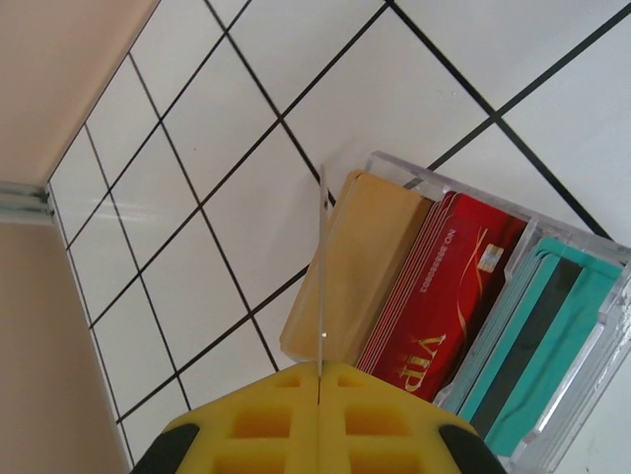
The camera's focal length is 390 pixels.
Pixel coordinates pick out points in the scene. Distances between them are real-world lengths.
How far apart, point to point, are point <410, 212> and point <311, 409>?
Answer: 10.6 cm
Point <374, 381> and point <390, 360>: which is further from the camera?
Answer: point <390, 360>
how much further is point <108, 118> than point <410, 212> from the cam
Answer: 24.5 cm
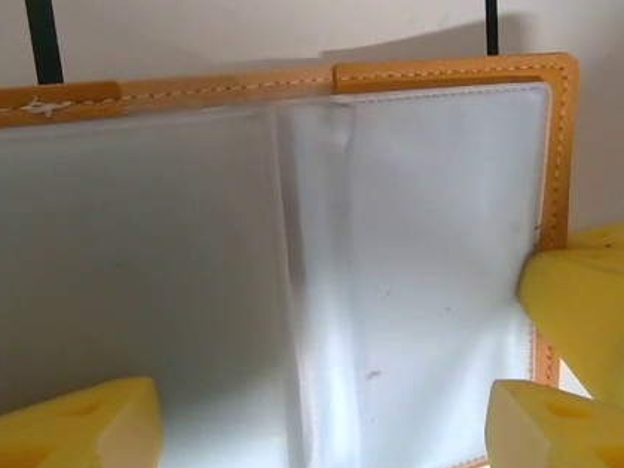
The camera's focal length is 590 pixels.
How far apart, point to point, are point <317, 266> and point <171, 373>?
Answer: 3.2 cm
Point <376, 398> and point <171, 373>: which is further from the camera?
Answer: point <376, 398>
